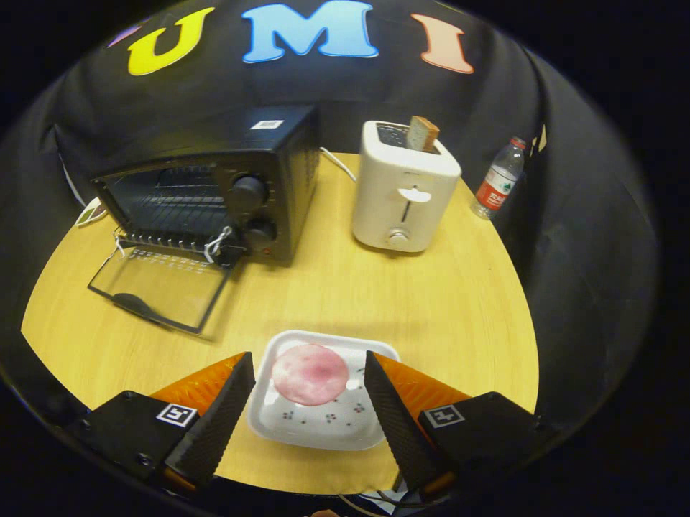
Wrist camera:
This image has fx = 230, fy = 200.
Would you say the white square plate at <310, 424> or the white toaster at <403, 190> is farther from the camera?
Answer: The white toaster is deeper.
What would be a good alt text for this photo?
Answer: A gripper reaches toward a plate holding a round pink item, with an open toaster oven and a white toaster behind it on a table.
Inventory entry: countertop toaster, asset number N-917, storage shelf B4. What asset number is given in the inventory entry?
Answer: The asset number is N-917.
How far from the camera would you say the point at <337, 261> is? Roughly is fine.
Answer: Close to 341 mm.
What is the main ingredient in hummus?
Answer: Chickpeas
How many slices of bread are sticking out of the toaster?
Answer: One slice of bread is sticking out of the toaster.
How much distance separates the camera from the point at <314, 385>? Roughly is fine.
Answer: About 200 mm.
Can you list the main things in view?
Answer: In view are a black toaster oven, a white toaster with bread, a bottle, a plate with a round pink item on it, a wooden-looking table, colourful letters and two gripper fingers.
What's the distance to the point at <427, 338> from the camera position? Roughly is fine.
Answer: That's 262 mm.
